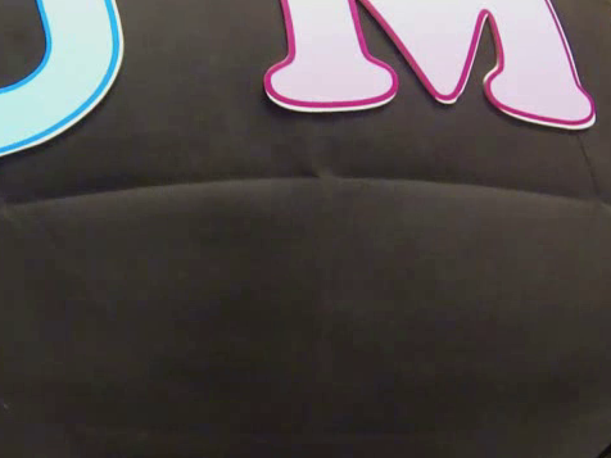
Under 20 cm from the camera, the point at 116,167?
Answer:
No
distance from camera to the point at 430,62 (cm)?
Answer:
34.6 cm
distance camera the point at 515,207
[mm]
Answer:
391 mm
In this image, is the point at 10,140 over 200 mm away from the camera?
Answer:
Yes
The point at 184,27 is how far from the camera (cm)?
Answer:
32.0 cm
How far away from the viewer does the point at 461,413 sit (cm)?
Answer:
46.7 cm
